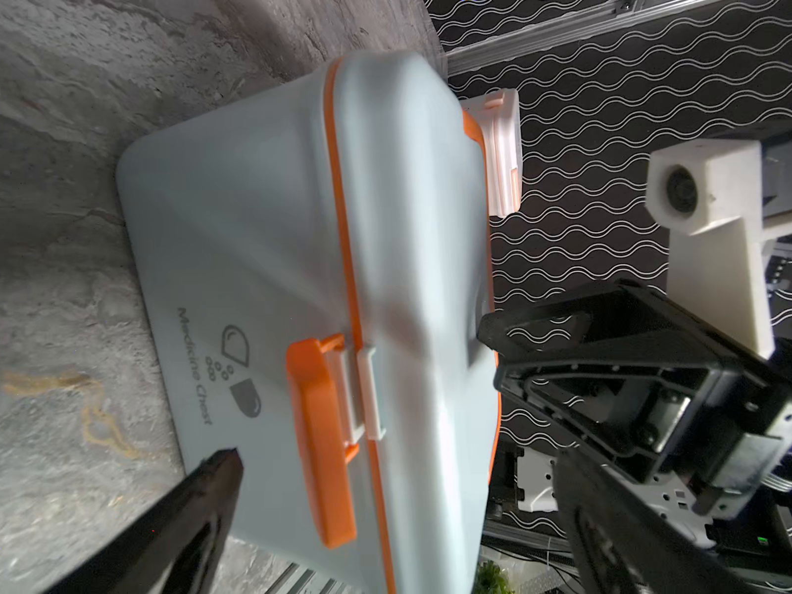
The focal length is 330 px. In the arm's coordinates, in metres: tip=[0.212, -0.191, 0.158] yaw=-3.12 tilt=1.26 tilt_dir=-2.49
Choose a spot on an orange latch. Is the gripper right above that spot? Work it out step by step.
Orange latch: at (326, 454)
Going straight down, the gripper lands at: (346, 460)
Error right in the image ≈ -0.007 m
Error up in the image ≈ 0.003 m
Image right, in the arm's axes = (cos(yaw), sin(yaw)) = (cos(-3.12), sin(-3.12)) = (-1.000, -0.022)
Image up, in the arm's axes = (-sin(yaw), cos(yaw)) = (0.022, -1.000)
Move = error right × image right + error up × image up = -0.007 × (-1.000, -0.022) + 0.003 × (0.022, -1.000) = (0.007, -0.003) m
New position = tip + move = (0.212, -0.191) + (0.007, -0.003) = (0.219, -0.194) m
Distance to move = √(0.007² + (-0.003)²) = 0.008 m
Lined up (within 0.02 m)? 0.008 < 0.02, so yes
